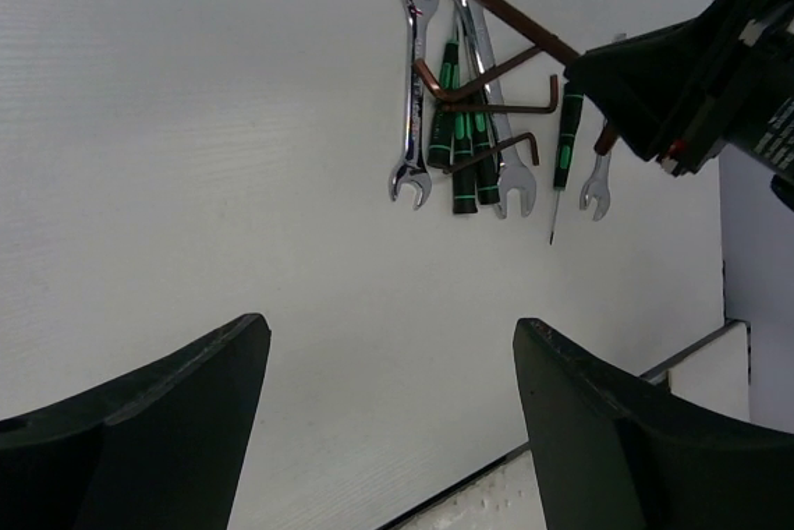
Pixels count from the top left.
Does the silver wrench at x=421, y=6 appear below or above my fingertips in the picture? The silver wrench at x=421, y=6 appears above the fingertips in the picture.
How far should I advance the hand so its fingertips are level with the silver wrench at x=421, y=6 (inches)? Looks like 12.4 inches.
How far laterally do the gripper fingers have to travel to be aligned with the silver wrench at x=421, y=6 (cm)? Estimate: 1.2 centimeters right.
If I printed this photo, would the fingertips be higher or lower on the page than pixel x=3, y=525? The fingertips are higher in the photo.
